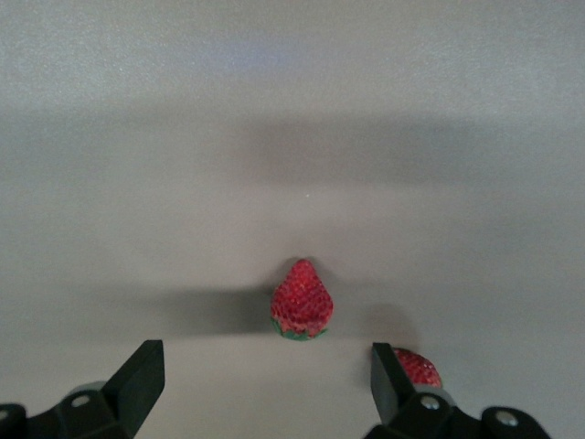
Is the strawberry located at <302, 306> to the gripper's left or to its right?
Going by the photo, right.
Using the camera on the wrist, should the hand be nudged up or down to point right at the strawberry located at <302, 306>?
Up, in the camera frame.
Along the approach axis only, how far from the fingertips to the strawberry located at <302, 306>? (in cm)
I'd say 0.6 centimetres.
